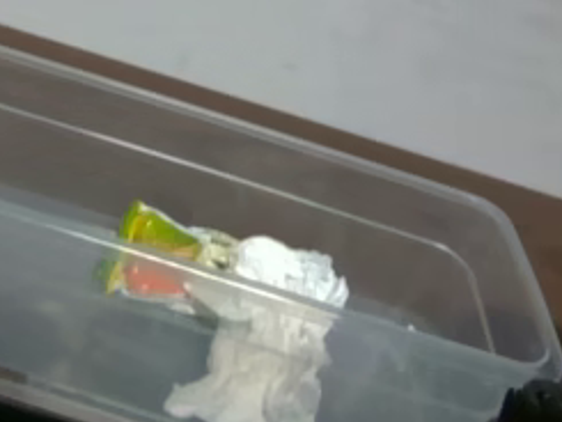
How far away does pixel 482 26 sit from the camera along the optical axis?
24.00 inches

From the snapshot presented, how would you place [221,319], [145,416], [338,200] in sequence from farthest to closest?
[338,200] > [145,416] > [221,319]

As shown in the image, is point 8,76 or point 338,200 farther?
point 338,200

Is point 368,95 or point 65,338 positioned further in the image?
point 368,95

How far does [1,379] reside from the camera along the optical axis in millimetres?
329

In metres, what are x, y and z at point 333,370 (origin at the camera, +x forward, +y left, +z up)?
(0.318, -0.020, -0.065)

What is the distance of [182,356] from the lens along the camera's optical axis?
32.2 cm

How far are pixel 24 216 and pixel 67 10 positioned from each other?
385mm

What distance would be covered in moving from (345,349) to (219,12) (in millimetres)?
378

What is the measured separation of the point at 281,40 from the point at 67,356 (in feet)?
1.220

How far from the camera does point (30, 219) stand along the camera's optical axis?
0.277m

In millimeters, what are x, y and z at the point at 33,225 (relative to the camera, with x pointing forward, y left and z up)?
(279, 96, -6)

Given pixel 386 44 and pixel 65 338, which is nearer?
pixel 65 338

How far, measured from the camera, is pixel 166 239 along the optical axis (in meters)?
0.394

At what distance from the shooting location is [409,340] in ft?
0.998

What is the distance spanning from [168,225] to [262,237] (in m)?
0.054

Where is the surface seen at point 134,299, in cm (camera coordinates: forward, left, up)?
(30.2, 6.1, -3.6)

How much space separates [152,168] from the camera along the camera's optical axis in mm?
412

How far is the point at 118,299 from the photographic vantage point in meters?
0.302

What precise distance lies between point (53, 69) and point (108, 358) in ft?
0.511

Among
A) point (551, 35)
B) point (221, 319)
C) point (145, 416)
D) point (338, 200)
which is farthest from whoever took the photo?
point (551, 35)

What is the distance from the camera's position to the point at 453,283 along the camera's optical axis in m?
0.417

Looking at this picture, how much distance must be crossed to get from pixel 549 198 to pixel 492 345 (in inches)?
14.02
